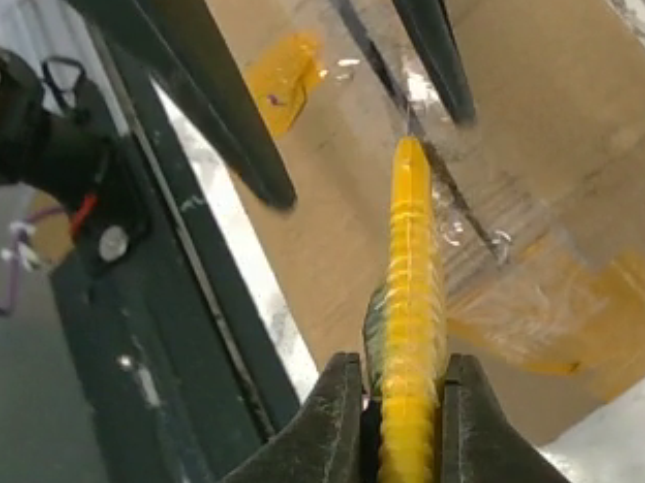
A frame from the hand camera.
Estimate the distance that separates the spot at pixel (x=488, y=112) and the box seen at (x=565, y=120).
1 in

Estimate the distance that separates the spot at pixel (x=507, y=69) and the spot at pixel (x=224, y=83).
5 in

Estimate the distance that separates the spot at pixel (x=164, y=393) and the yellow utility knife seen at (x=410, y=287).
19 in

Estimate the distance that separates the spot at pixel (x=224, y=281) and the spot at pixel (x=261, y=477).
20 in

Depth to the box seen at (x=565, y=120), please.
10 in

